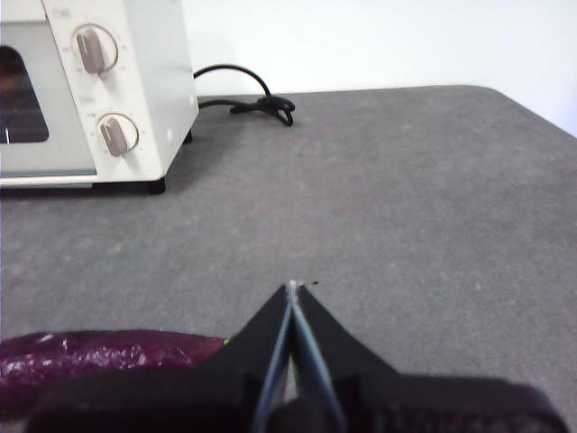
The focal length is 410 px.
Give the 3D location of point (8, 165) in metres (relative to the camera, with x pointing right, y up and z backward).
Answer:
(-0.284, 0.049, -0.404)

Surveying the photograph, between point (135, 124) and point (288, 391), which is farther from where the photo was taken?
point (135, 124)

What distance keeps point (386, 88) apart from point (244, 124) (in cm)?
30.5

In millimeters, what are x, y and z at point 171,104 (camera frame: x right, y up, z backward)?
(-136, 122, -448)

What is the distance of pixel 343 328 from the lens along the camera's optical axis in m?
0.098

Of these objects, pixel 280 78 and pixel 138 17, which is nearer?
pixel 138 17

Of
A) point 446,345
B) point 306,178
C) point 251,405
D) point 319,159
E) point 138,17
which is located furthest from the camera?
point 319,159

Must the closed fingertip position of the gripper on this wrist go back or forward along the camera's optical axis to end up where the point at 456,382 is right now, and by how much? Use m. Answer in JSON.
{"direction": "back", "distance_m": 0.076}

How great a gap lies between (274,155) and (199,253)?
210 millimetres

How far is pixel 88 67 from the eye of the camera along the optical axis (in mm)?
339

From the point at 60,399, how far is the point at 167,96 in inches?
16.69

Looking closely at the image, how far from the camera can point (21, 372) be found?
21.3cm

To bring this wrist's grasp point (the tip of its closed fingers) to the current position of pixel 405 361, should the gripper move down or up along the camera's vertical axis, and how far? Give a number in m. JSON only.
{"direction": "down", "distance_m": 0.067}

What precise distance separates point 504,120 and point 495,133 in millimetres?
63

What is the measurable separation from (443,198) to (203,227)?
24.7 cm

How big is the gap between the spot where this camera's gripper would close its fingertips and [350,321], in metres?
0.165

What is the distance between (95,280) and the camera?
1.076 ft

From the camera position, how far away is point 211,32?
2.311ft

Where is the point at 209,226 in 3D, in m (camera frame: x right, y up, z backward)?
(-0.083, -0.011, -0.389)

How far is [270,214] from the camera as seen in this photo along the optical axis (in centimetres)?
40.6

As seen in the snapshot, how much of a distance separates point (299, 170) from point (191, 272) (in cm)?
20.5

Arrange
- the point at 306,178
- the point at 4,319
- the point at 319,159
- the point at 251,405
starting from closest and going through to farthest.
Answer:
the point at 251,405
the point at 4,319
the point at 306,178
the point at 319,159

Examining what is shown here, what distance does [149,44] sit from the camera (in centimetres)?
38.4

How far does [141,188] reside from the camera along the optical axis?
0.454 metres

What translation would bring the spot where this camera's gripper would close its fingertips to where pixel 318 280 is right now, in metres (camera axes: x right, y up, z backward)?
(0.018, -0.026, -0.190)

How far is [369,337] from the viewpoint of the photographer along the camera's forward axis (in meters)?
0.274

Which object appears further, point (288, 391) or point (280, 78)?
point (280, 78)
